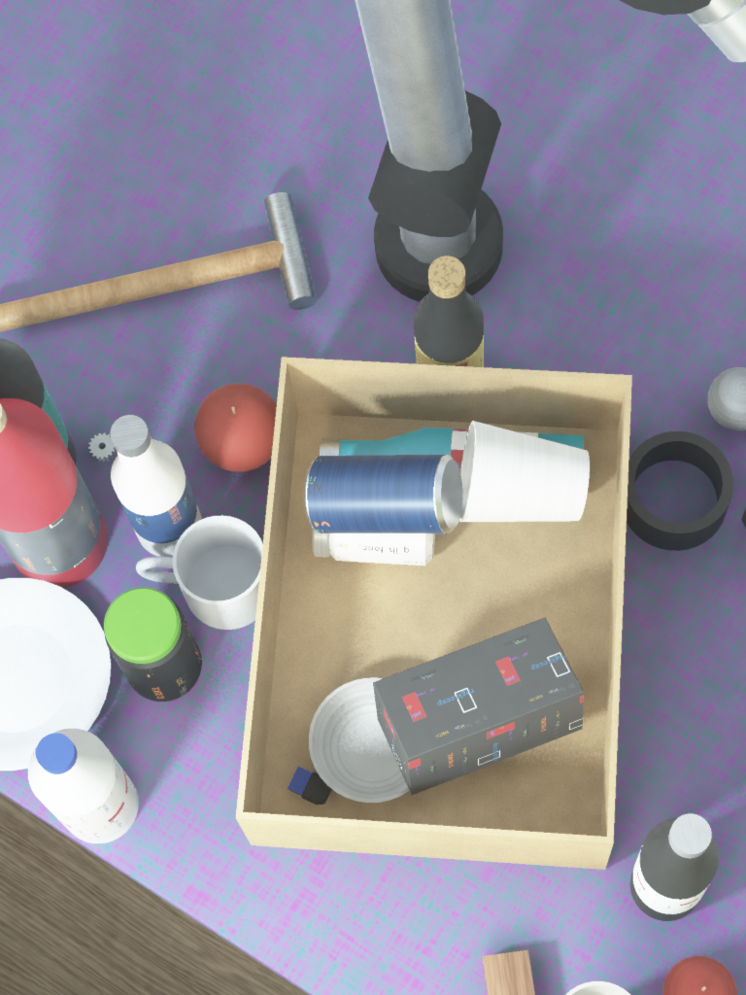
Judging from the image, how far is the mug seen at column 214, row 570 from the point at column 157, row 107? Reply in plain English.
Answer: The Euclidean distance from the mug seen at column 214, row 570 to the point at column 157, row 107 measures 1.6 feet.
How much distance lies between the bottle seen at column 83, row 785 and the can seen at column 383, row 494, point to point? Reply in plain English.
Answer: Taking depth into account, the bottle seen at column 83, row 785 and the can seen at column 383, row 494 are 1.1 feet apart.
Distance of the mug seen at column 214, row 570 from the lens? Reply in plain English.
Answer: The distance from the camera to the mug seen at column 214, row 570 is 6.2 feet.
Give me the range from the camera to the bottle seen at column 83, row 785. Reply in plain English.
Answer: Relative to the camera, the bottle seen at column 83, row 785 sits at a depth of 5.5 feet.
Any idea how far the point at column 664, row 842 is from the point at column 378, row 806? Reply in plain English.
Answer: The point at column 378, row 806 lies at a distance from the point at column 664, row 842 of about 1.0 feet.
